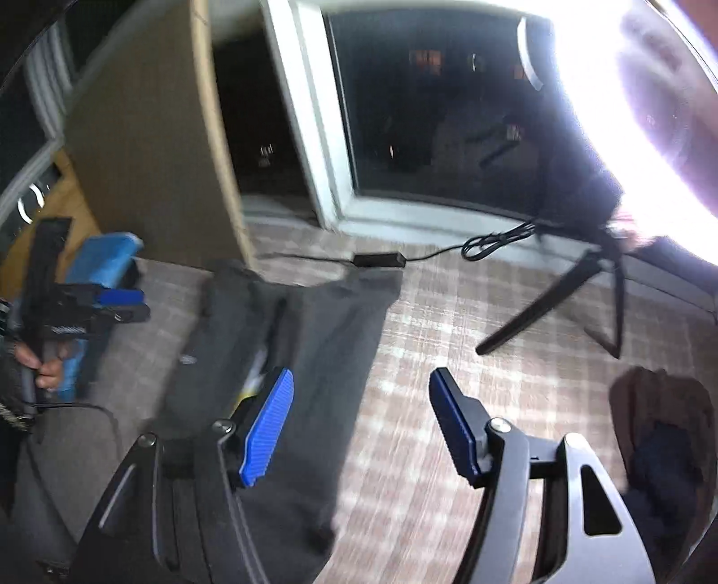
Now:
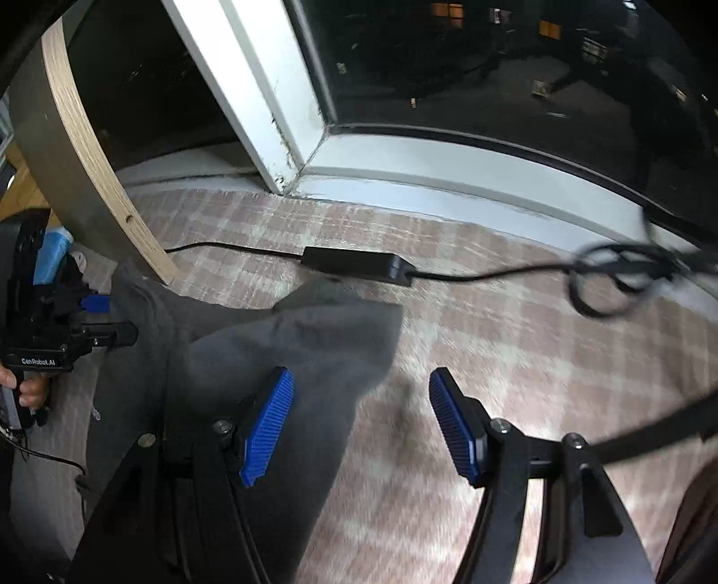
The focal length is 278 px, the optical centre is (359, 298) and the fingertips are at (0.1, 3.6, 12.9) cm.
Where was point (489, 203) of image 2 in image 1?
[444, 235]
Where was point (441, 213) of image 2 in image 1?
[417, 241]
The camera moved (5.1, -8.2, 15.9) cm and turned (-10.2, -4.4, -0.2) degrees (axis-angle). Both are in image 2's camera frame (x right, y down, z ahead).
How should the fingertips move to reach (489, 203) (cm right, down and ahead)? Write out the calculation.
In image 1: (444, 235)
Lens distortion: too large to triangulate
Depth by eye ≈ 18.3 cm
Right of the camera ≈ 9.8 cm
Down from the camera ≈ -7.1 cm
From the fingertips = (right, down, depth) - fingertips = (9.8, -7.1, 18.3) - (0.1, 3.6, 12.9) = (9.7, -10.7, 5.4) cm
Would closing now pinch that exact spot? no
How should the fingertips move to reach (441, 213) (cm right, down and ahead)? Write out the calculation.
In image 1: (417, 241)
Lens distortion: too large to triangulate
Depth by eye ≈ 19.1 cm
Right of the camera ≈ 6.0 cm
Down from the camera ≈ -6.3 cm
From the fingertips = (right, down, depth) - fingertips = (6.0, -6.3, 19.1) - (0.1, 3.6, 12.9) = (5.9, -9.9, 6.2) cm
Would closing now pinch that exact spot? no
